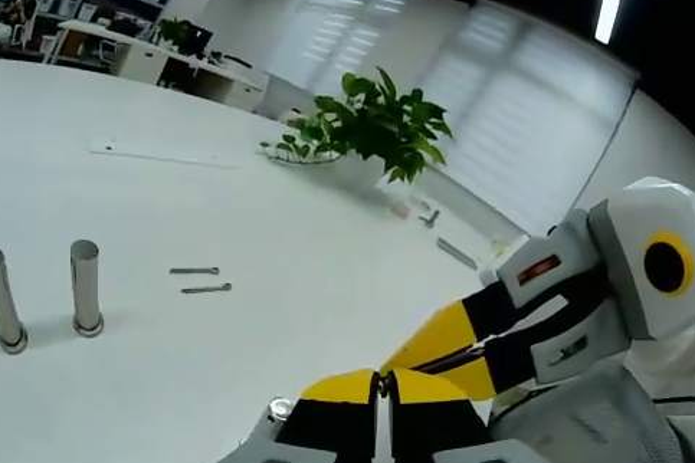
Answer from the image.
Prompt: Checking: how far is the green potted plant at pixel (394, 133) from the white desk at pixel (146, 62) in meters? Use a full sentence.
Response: The distance from the green potted plant at pixel (394, 133) to the white desk at pixel (146, 62) is 2.622 meters.

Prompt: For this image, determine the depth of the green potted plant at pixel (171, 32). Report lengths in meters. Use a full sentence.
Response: The picture puts the green potted plant at pixel (171, 32) at a depth of 2.092 meters.

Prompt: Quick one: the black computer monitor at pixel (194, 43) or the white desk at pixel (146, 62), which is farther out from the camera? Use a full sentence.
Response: In terms of distance to the camera, between the white desk at pixel (146, 62) and the black computer monitor at pixel (194, 43) the larger belongs to the black computer monitor.

